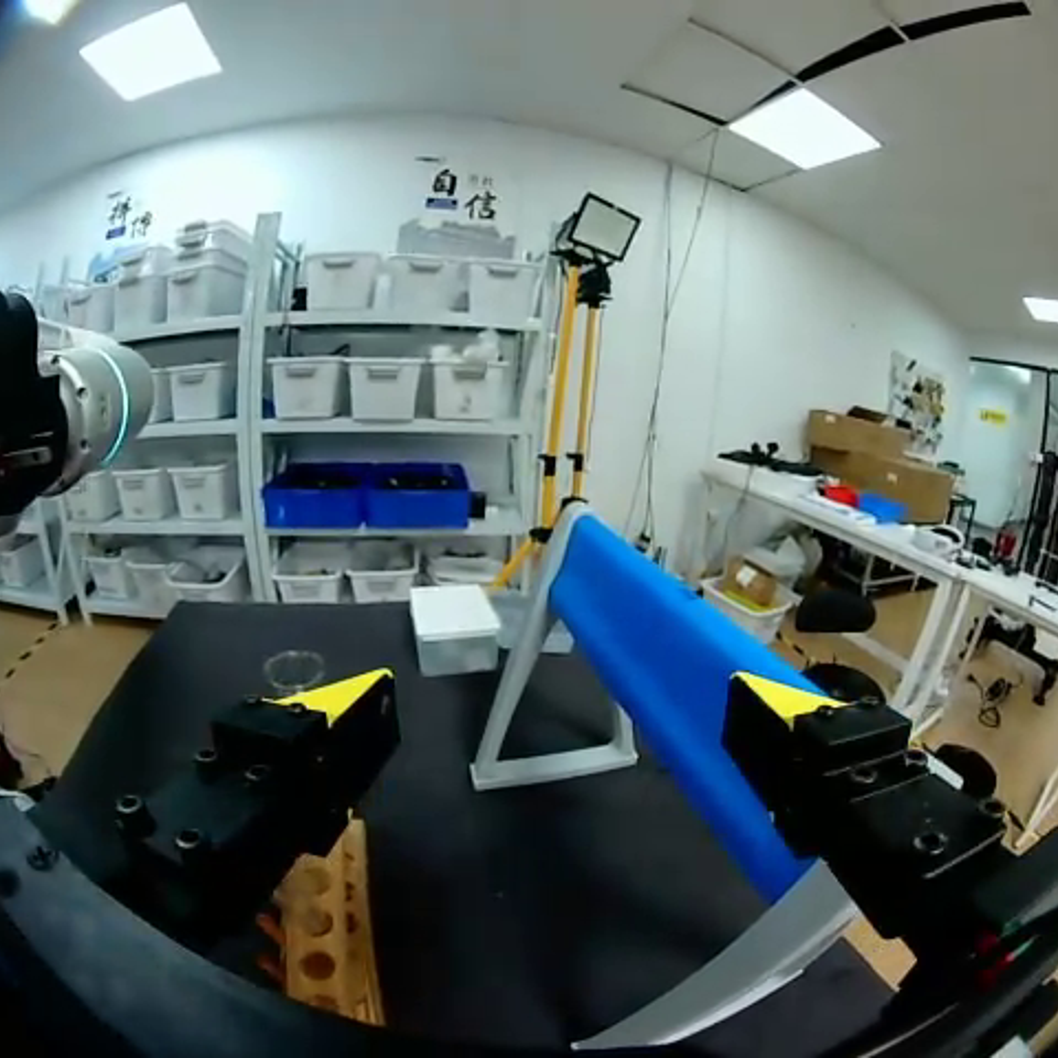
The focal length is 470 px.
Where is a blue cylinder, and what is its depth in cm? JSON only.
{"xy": [655, 686], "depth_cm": 20.0}
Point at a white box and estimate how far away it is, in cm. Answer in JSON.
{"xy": [450, 629], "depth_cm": 54.1}
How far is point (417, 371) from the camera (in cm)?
156.7
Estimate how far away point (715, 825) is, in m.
0.142
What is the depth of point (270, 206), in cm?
161.0
